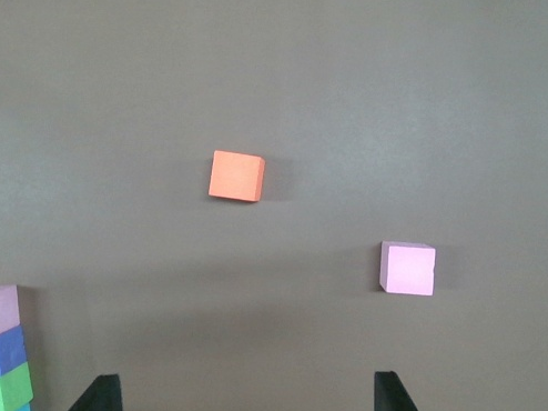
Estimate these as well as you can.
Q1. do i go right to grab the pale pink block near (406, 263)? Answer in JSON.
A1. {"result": true}

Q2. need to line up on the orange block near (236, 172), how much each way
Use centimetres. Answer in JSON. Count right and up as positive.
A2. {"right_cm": -3.9, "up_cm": 7.7}

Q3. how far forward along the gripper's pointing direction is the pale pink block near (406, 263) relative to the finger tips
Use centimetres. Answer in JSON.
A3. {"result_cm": 38.9}

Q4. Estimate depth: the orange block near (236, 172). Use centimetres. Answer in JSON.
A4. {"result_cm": 56.5}

